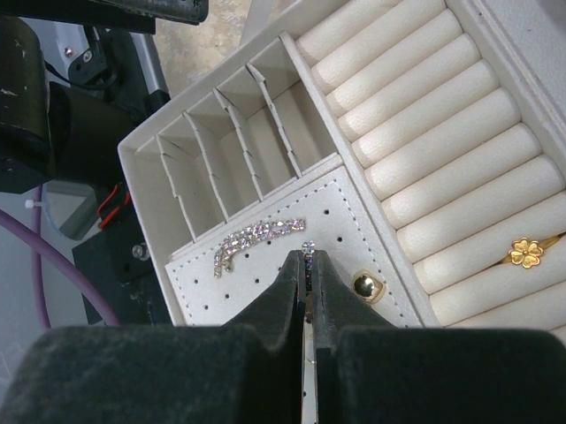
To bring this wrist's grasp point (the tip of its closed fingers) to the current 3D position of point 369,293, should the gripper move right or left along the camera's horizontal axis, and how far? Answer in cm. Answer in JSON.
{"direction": "right", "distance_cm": 2.2}

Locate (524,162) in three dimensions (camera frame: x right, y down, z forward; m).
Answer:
(0.085, -0.017, 0.129)

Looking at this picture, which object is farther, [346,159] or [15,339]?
[15,339]

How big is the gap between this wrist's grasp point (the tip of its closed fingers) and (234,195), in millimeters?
65

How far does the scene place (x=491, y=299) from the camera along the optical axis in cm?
12.8

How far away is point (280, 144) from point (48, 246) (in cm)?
14.3

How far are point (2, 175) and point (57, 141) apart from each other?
3.6cm

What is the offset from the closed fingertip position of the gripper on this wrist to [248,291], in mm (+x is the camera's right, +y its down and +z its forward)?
(-24, 16, 15)

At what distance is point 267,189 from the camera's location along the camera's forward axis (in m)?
0.180

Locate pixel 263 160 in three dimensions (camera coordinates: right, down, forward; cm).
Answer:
(-1.0, -2.7, 20.4)

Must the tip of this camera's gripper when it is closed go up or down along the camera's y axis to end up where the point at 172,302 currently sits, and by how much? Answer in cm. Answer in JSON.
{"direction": "down", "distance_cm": 2.3}

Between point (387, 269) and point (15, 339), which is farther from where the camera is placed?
point (15, 339)

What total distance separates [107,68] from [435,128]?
277 mm

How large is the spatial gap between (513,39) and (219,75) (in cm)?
11.8

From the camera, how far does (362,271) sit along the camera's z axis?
0.471 feet

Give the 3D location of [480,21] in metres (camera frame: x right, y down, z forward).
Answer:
(0.068, -0.066, 0.127)

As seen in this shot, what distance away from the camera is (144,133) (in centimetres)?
19.6

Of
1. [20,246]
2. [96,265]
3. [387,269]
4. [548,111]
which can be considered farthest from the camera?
[20,246]

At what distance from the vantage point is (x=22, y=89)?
0.204 m

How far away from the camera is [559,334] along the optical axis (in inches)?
4.64

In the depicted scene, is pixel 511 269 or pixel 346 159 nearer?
pixel 511 269

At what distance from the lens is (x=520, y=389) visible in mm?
29

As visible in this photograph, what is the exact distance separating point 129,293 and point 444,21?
0.881 ft

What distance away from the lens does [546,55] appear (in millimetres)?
116

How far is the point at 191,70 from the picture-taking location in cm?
29.6

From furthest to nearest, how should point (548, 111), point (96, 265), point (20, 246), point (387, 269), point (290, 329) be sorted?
point (20, 246), point (96, 265), point (387, 269), point (548, 111), point (290, 329)
